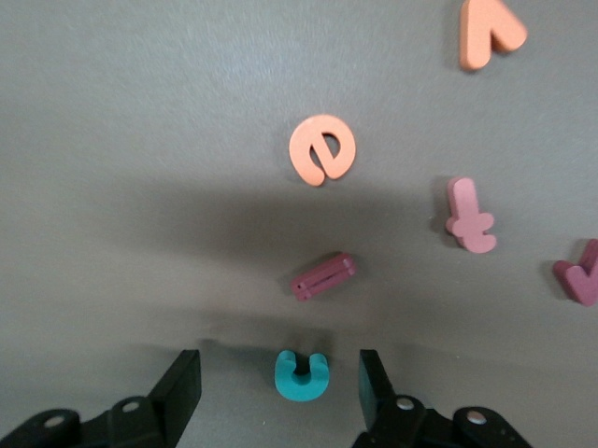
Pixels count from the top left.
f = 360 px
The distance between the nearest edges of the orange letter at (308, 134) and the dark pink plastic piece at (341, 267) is 31 mm.
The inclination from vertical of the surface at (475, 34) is 88 degrees.
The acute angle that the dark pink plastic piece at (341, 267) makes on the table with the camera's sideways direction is 30 degrees.
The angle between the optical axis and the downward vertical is 13 degrees.
